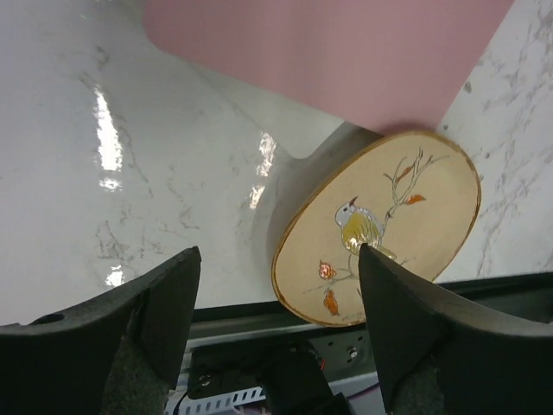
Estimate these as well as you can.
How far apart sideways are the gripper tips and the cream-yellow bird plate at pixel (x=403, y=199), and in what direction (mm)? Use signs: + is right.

108

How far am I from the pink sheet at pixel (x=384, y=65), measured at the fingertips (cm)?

14.8

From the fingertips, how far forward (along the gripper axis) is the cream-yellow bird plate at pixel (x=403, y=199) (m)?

0.112

